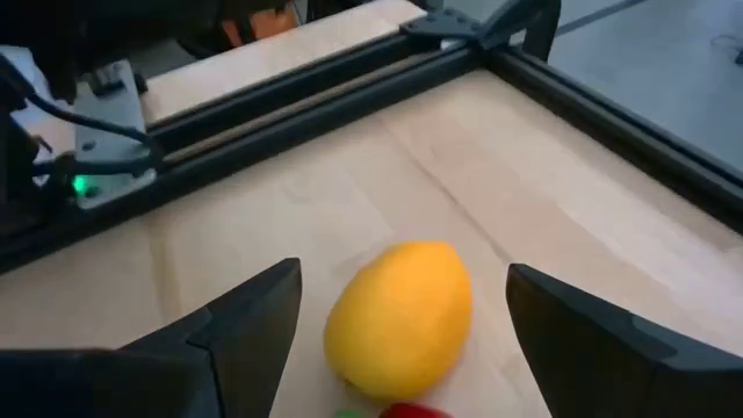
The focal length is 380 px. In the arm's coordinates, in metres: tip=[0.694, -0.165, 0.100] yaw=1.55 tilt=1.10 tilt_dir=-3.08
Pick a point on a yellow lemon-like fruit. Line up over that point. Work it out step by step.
Yellow lemon-like fruit: pixel (401, 319)
Where the gripper would land: (420, 340)
Gap right in the image ~ -0.006 m
Gap up in the image ~ 0.006 m
Image right, in the arm's axes = (cos(yaw), sin(yaw)) = (cos(1.55), sin(1.55)) = (0.021, 1.000)
Image up, in the arm's axes = (-sin(yaw), cos(yaw)) = (-1.000, 0.021)
Move = gap right * image right + gap up * image up = -0.006 * (0.021, 1.000) + 0.006 * (-1.000, 0.021) = (-0.006, -0.006) m
New position = tip + move = (0.694, -0.165) + (-0.006, -0.006) = (0.688, -0.171) m
Distance to move = sqrt((-0.006)**2 + (-0.006)**2) = 0.008 m
Already lined up (within 0.02 m)? 0.008 < 0.02, so yes
